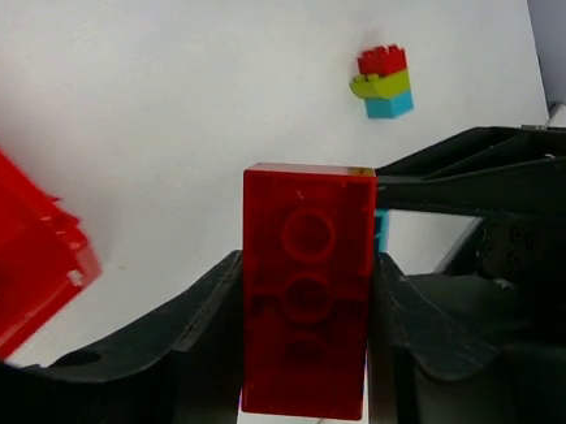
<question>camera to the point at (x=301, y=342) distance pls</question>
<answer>Close to 5.0 inches.</answer>
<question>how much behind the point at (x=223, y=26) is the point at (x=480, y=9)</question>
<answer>Looks like 7.9 inches.</answer>
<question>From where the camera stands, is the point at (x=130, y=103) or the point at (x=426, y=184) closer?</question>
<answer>It's the point at (x=426, y=184).</answer>
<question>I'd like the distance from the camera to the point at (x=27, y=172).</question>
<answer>I'd estimate 11.9 inches.</answer>
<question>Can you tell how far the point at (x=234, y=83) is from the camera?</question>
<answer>14.9 inches.</answer>
